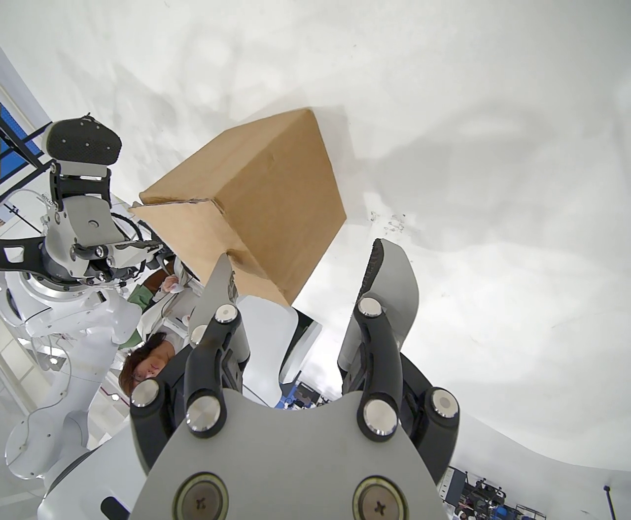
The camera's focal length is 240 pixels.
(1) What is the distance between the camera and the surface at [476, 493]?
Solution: approximately 332.3 cm
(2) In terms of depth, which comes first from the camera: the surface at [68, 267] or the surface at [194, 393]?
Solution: the surface at [194, 393]
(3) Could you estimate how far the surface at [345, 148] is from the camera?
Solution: approximately 13.1 cm
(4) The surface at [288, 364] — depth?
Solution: approximately 52.0 cm
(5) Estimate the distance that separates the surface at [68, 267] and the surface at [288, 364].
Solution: approximately 43.0 cm
